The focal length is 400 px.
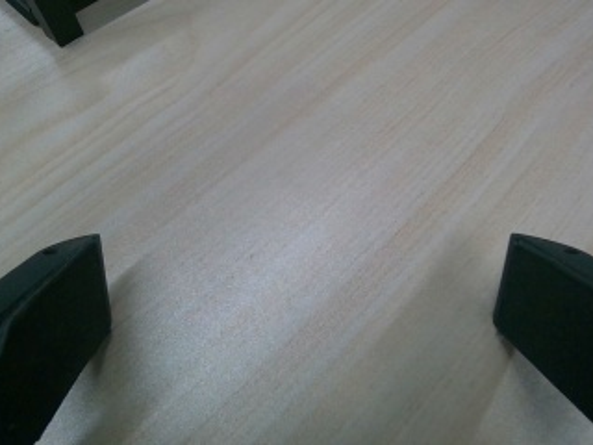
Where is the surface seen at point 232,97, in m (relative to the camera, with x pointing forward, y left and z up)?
(0.132, 0.021, 0.041)

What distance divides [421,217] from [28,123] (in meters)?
0.125

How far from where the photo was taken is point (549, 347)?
0.080m

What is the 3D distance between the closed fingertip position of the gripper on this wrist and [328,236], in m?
0.010

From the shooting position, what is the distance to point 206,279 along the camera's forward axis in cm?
10.4

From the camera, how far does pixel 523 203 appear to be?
0.122 m

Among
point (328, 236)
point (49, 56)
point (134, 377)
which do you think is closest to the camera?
point (134, 377)

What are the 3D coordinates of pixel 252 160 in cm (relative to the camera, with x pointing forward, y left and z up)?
(12.2, 1.3, 1.9)

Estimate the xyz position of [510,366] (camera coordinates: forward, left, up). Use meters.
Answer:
(0.101, -0.051, -0.035)

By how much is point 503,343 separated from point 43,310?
10.1 cm

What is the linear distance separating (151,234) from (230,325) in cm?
3.4

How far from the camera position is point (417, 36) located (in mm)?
150

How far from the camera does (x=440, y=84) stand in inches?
5.53

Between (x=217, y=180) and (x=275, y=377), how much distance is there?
0.057m

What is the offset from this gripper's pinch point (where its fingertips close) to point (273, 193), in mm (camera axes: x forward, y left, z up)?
(3, 6, 16)

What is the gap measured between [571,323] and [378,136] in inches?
2.91

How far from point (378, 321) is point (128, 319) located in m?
0.063

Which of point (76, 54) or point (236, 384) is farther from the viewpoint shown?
point (76, 54)

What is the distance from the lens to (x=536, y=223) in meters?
0.119

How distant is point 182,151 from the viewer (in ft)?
0.398

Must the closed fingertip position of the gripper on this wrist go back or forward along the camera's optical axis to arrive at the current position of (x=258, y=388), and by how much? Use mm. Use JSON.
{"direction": "back", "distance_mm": 20}

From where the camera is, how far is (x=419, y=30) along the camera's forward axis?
15.2cm

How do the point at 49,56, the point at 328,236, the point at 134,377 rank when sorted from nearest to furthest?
the point at 134,377, the point at 328,236, the point at 49,56

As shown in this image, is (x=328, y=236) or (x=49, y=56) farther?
(x=49, y=56)

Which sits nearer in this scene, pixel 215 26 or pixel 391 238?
pixel 391 238

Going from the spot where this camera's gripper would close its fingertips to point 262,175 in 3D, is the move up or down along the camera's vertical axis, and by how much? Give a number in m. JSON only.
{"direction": "up", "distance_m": 0.022}

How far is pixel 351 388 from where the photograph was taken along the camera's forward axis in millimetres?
96
